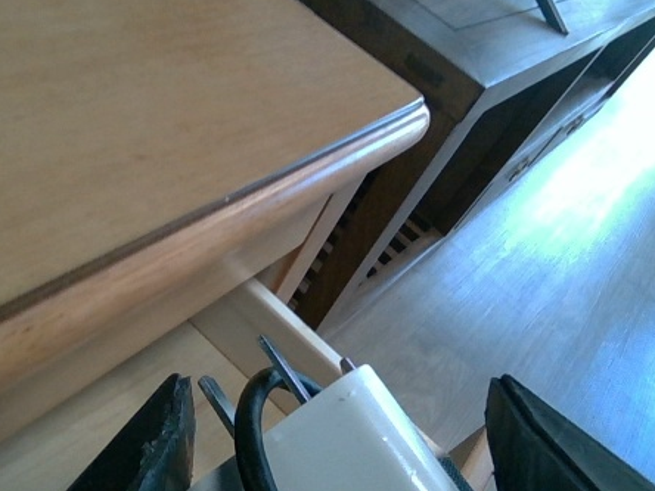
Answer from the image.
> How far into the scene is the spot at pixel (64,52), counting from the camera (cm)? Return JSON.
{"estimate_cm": 23.0}
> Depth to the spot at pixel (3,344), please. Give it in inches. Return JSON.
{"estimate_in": 5.4}
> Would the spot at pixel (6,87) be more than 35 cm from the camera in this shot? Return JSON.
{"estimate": false}
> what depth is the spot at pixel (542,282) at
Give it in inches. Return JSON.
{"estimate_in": 50.2}
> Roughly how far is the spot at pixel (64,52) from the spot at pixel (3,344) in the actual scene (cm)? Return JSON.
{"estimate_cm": 14.0}
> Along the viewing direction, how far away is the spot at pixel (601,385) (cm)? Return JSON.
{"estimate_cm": 111.0}
